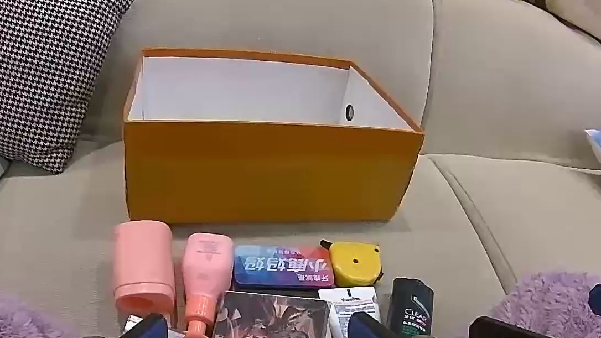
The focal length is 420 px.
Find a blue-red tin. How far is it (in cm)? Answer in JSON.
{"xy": [283, 265], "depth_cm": 37.0}
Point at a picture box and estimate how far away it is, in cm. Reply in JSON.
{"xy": [271, 331], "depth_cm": 30.2}
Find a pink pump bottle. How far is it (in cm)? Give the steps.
Pixel: (203, 284)
Edges: (183, 289), (224, 292)
Size in pixels = sqrt((224 - 183)**2 + (292 - 289)**2) = 41 px
Actual size ~ 3.3 cm
Depth = focal length * actual size / size in pixels = 420 * 3.3 / 41 = 33.8 cm
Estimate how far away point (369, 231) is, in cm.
43.2
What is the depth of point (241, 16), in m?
0.47
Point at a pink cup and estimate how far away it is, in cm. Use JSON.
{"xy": [143, 265], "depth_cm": 30.6}
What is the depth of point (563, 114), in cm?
59.2
